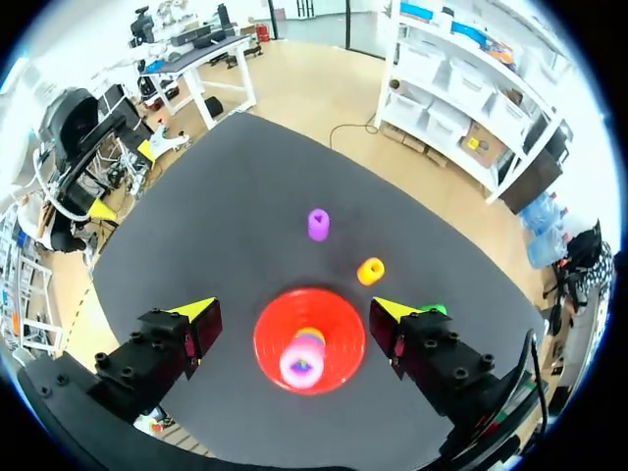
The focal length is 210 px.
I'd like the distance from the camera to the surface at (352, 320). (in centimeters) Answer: approx. 28.1 cm
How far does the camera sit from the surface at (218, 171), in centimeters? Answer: approx. 44.2 cm
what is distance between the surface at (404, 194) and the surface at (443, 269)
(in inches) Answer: approx. 6.6 in
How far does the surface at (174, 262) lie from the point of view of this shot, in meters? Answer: approx. 0.361 m
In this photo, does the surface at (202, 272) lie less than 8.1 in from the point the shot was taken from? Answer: no
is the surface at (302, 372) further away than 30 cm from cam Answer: no
